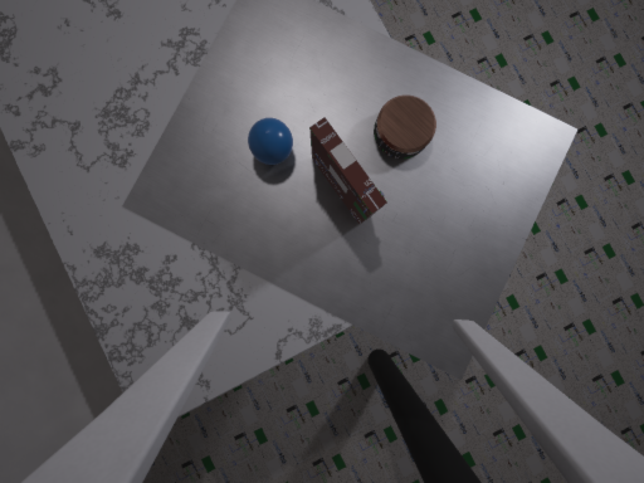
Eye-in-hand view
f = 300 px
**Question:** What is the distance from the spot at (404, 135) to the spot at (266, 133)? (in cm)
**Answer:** 19.2 cm

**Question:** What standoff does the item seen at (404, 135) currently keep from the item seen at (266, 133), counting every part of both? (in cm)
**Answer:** 12.1 cm

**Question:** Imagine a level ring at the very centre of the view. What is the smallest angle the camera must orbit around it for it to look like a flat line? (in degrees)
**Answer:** 86°

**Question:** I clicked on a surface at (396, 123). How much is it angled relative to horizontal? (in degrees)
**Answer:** 0°

